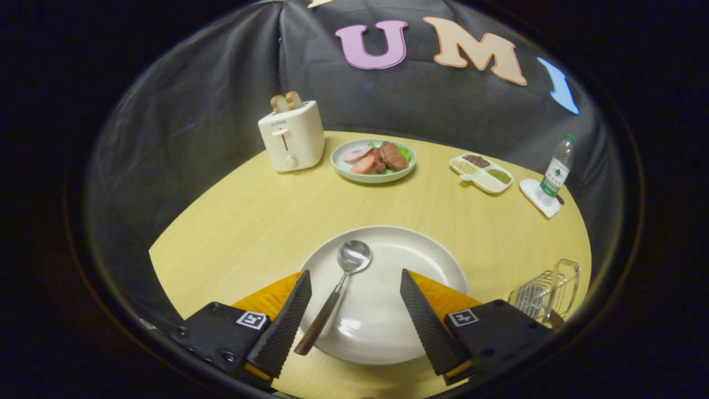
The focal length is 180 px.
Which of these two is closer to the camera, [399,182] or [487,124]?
[399,182]

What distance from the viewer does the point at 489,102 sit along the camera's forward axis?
38.9 centimetres

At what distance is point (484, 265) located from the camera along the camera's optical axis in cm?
21.8

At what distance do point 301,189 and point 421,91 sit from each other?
56.2cm

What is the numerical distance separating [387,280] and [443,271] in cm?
7.6

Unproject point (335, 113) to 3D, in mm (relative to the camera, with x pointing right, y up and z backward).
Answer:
(-106, 485, -721)

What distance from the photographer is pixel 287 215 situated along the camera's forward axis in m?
0.331

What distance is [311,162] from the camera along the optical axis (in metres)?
0.437

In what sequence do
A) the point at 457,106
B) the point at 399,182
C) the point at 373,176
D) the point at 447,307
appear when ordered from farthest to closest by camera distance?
the point at 457,106 → the point at 399,182 → the point at 373,176 → the point at 447,307

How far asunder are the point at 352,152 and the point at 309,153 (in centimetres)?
12.9

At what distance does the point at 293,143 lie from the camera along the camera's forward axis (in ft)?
1.256

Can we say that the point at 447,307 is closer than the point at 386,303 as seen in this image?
Yes

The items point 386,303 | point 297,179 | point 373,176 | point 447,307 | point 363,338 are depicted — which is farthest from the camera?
point 297,179

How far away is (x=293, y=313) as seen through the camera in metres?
0.087

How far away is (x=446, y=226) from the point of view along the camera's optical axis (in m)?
0.286

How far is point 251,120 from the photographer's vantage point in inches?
25.74

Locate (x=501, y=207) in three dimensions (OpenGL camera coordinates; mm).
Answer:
(305, -2, -302)

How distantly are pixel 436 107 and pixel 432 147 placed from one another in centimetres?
18.7

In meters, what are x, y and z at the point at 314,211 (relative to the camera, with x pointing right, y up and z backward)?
(-0.084, -0.010, -0.336)

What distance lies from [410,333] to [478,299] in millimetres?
110

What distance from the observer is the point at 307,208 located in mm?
343

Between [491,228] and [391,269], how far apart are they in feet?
0.693
